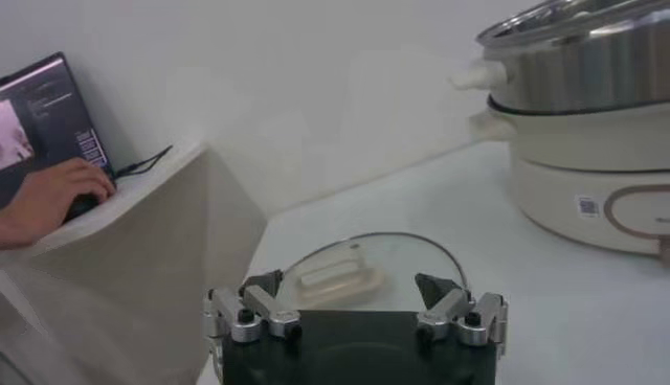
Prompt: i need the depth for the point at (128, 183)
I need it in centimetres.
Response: 54.7

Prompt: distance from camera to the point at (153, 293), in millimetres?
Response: 838

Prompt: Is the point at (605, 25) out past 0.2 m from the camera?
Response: yes

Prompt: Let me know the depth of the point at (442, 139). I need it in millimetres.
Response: 671

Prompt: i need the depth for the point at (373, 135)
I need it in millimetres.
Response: 673

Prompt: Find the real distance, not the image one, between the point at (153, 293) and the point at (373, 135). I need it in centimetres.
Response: 65.3

